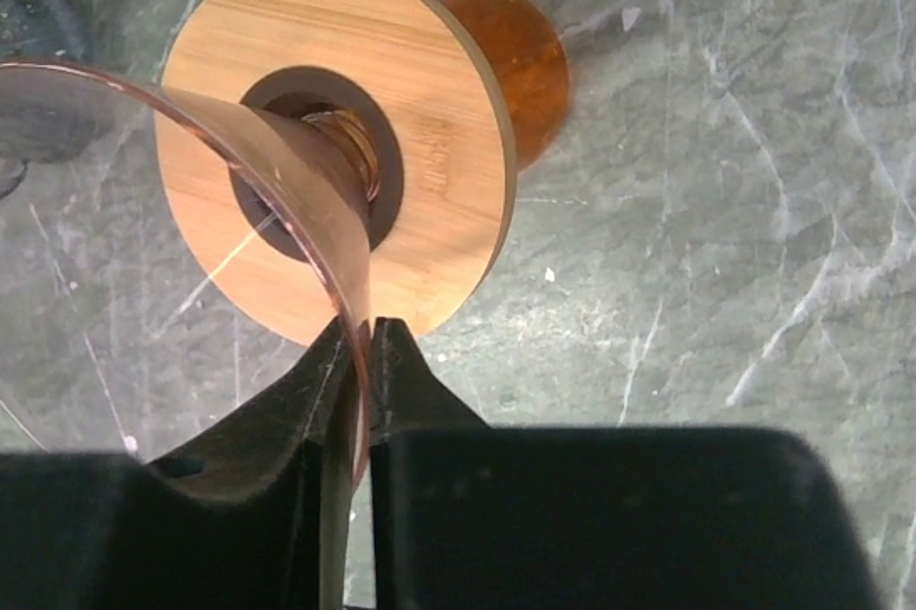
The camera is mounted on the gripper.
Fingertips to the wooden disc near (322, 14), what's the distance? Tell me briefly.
I estimate 0.098 metres.
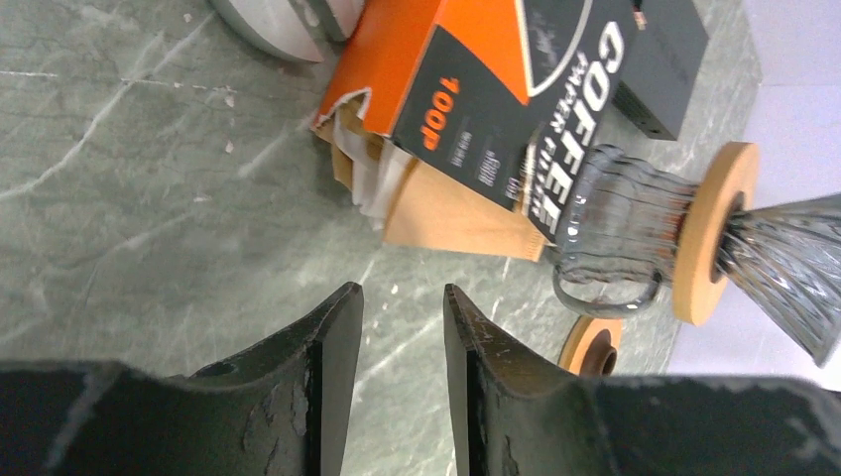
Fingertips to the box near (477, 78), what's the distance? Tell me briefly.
I estimate 0.080 metres.
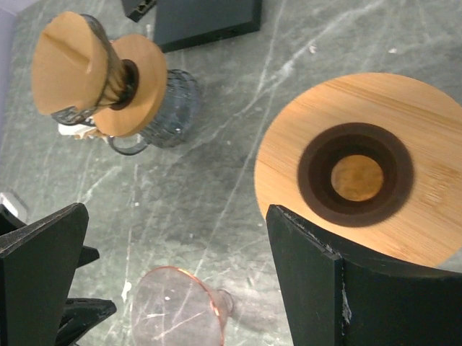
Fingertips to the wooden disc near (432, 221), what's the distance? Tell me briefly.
I estimate 0.129 metres.
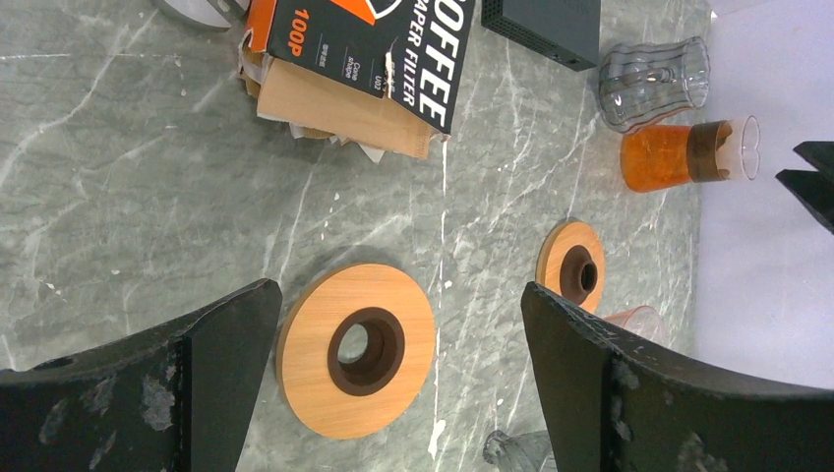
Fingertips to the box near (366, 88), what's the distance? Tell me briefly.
I estimate 0.141 metres.
